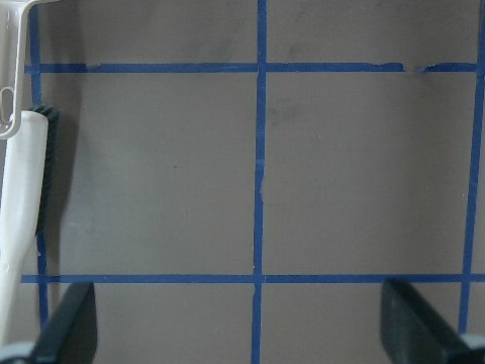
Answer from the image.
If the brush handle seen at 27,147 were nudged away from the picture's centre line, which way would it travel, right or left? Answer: Left
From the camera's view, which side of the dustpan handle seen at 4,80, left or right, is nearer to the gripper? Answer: Right
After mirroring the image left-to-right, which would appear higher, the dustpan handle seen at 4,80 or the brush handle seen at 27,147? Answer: The dustpan handle
